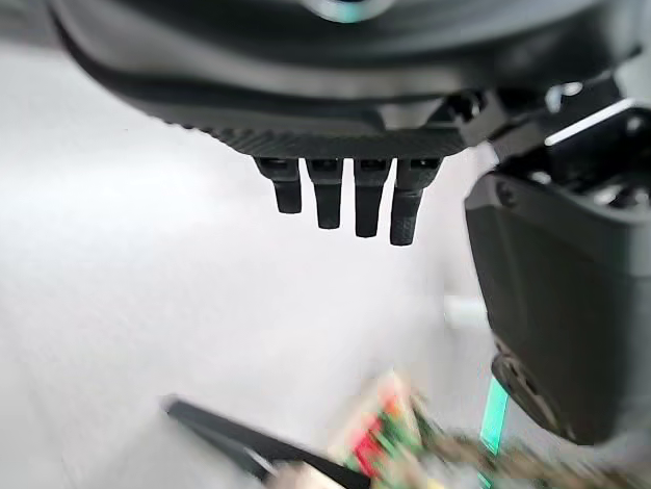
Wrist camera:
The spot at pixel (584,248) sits 0.054 m from the camera.
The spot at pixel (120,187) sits 0.597 m from the camera.
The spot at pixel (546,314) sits 0.067 m from the camera.
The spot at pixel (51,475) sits 0.486 m from the camera.
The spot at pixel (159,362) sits 0.629 m from the camera.
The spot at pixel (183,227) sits 0.686 m from the camera.
